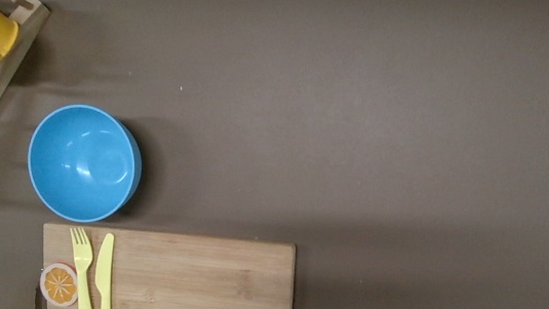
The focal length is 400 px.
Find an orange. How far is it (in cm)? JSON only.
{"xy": [59, 283], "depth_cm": 51.3}
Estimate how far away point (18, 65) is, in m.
0.507
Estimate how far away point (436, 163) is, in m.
0.451
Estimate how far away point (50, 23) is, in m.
0.499
